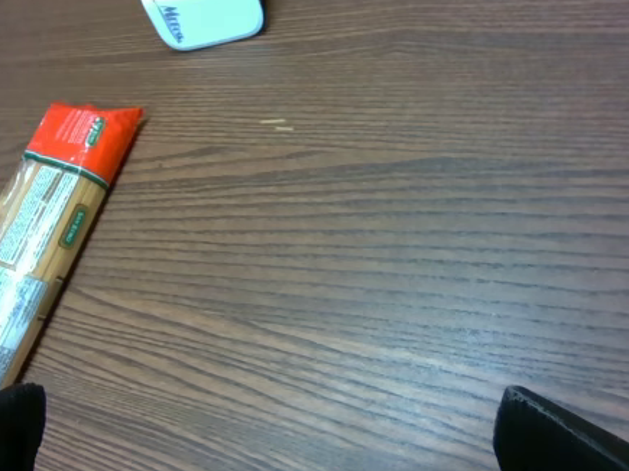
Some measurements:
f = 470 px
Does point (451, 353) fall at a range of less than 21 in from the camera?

Yes.

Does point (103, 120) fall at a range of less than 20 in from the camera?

Yes.

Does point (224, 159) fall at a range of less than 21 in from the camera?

Yes.

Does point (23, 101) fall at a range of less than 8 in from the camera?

No.

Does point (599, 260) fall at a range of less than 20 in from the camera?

Yes.

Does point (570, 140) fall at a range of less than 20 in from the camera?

Yes.

